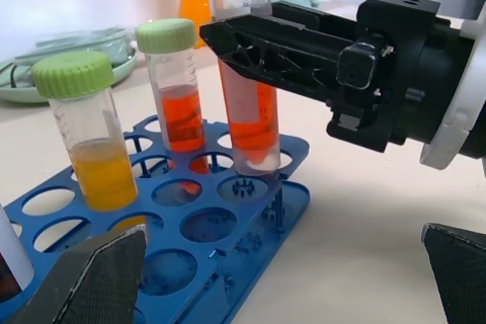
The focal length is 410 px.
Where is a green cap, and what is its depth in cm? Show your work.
Pixel: (76, 74)
Opposite edges: (35, 83), (110, 66)
Apparent span = √((110 - 35)² + (83 - 66)²) = 77 px
Real span ≈ 3.2 cm
Distance = focal length · real span / apparent span = 410 · 3.2 / 77 = 17.0 cm
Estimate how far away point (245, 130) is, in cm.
22.5
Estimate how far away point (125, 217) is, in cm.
20.7
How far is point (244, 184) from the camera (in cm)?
23.0
